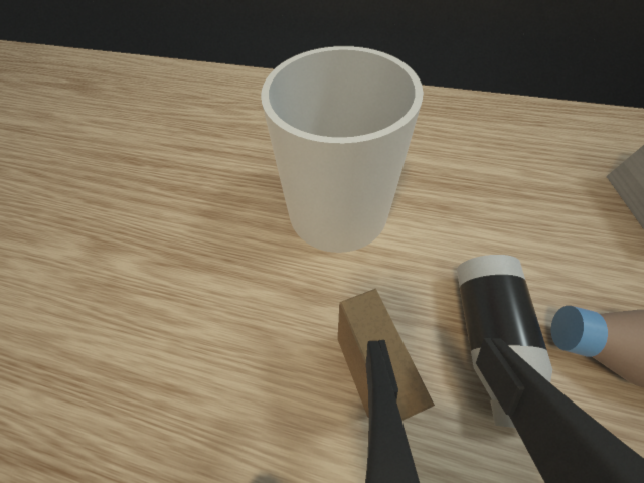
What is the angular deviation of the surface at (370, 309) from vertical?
90°
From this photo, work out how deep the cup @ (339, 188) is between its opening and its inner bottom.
11.7 centimeters
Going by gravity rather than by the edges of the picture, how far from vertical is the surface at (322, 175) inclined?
0°
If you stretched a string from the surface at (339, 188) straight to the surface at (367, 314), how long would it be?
8.1 centimeters
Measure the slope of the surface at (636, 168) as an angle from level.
90°
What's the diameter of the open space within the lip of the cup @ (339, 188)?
8.7 centimeters
